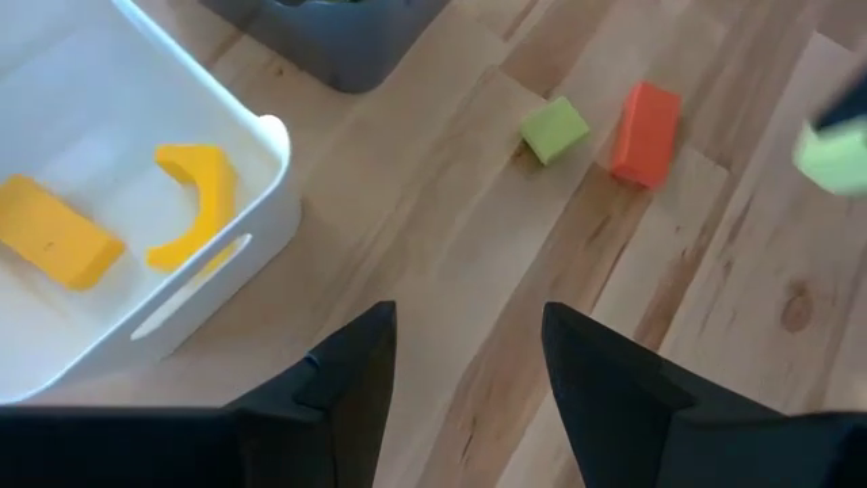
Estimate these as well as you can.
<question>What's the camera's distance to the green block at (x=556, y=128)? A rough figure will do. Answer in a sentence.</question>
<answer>In this image, the depth of the green block at (x=556, y=128) is roughly 26 cm.</answer>
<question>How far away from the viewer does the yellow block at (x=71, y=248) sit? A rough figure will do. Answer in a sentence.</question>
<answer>The yellow block at (x=71, y=248) lies at roughly 21 cm from the camera.</answer>
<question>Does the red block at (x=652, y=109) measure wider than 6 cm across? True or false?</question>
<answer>false</answer>
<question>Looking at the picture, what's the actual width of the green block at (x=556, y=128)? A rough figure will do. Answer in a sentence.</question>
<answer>Edge to edge, the green block at (x=556, y=128) spans 4 cm.</answer>
